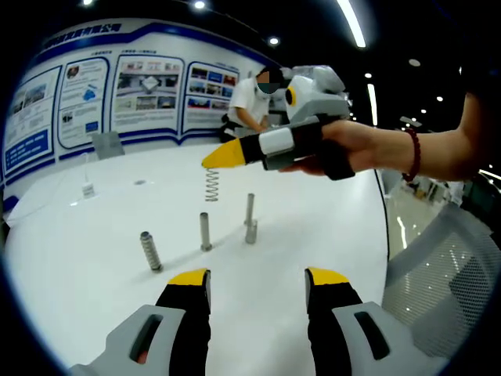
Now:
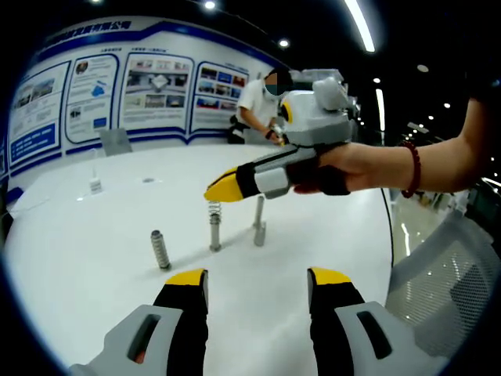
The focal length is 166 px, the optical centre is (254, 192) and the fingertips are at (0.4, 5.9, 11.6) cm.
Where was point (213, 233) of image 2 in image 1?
[203, 233]
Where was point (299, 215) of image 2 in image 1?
[292, 210]
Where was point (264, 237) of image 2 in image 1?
[256, 235]
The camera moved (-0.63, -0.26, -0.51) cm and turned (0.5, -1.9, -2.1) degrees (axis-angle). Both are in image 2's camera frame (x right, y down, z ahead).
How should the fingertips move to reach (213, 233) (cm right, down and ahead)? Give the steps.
Same point in image 1: (203, 233)
Lens distortion: small
With the camera's turn undone = (203, 233) rotated by (-0.5, 1.9, 2.1) degrees = (207, 232)
Disparity in x = 207 − 213 = -6 px, too small to triangulate
Estimated depth ≈ 21.7 cm
Right of the camera ≈ -5.6 cm
Down from the camera ≈ 5.7 cm
Offset = (right, down, depth) − fingertips = (-5.6, 5.7, 21.7) − (0.4, 5.9, 11.6) = (-6.0, -0.2, 10.1) cm
Between the fingers? no
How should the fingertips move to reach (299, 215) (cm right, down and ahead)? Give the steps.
Same point in image 1: (292, 210)
Lens distortion: small
With the camera's turn undone = (292, 210) rotated by (-0.5, 1.9, 2.1) degrees = (297, 213)
Disparity in x = 297 − 299 = -2 px, too small to triangulate
Estimated depth ≈ 36.1 cm
Right of the camera ≈ 10.1 cm
Down from the camera ≈ 5.2 cm
Offset = (right, down, depth) − fingertips = (10.1, 5.2, 36.1) − (0.4, 5.9, 11.6) = (9.7, -0.7, 24.5) cm
Between the fingers? no
